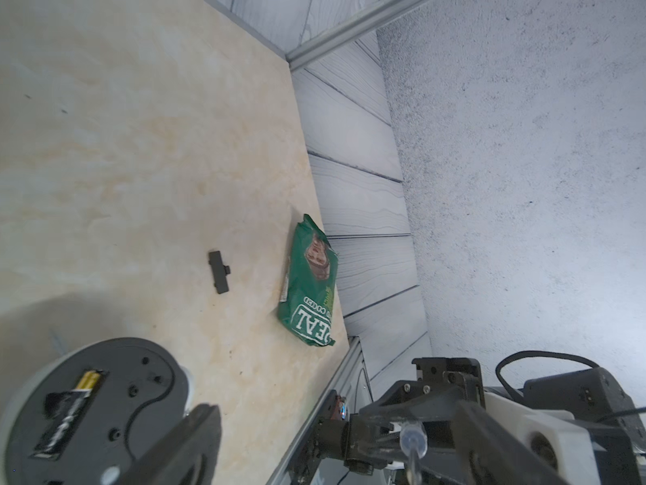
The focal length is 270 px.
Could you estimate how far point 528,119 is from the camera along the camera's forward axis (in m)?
0.68

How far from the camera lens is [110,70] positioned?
11.94 inches

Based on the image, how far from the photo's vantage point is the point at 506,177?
713 millimetres

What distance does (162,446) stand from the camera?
71mm

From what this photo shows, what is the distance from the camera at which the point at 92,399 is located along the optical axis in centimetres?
19.6

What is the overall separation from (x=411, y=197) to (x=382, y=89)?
294 mm

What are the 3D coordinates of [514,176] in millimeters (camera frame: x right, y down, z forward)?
(500, -160, 704)

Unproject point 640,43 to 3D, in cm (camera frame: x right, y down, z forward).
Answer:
(66.0, -38.8, 57.0)

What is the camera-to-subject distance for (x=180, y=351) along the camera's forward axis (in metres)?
0.32

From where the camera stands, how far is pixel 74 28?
0.919 feet

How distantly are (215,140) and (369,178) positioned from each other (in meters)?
0.43

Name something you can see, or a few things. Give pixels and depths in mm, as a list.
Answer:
- small black gold-ended battery (72, 405): 186 mm

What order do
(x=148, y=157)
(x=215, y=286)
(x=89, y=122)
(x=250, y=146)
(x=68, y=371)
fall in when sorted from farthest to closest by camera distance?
(x=250, y=146) > (x=215, y=286) > (x=148, y=157) > (x=89, y=122) > (x=68, y=371)

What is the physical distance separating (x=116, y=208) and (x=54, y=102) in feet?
0.31

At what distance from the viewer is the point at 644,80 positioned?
575 mm

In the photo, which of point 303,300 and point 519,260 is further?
point 519,260

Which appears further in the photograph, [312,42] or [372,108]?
[372,108]

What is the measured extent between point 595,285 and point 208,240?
2.878 feet
